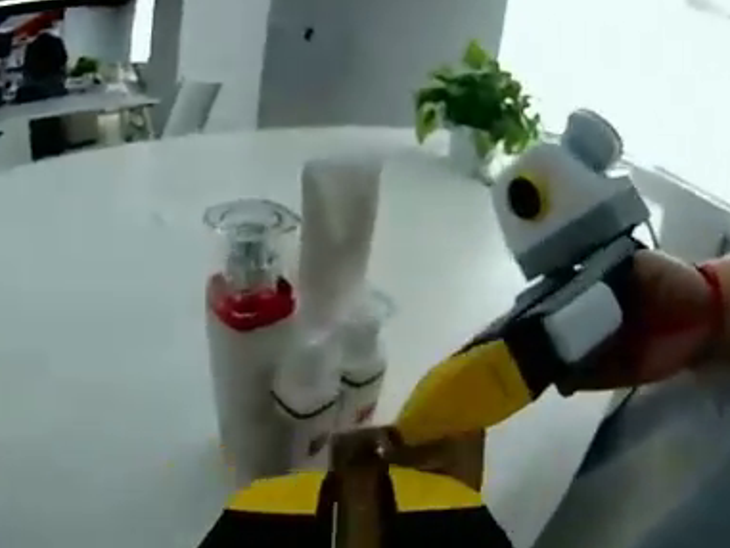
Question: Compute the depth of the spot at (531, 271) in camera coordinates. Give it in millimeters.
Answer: 215 mm

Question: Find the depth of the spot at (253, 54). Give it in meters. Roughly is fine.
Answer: 2.70 m

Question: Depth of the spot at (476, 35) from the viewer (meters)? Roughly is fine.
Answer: 2.34 m

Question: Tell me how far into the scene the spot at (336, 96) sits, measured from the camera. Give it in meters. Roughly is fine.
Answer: 3.18 m

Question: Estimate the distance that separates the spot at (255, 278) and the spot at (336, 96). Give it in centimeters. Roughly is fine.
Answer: 335 cm

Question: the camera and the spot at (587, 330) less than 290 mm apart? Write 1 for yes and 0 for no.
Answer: 1

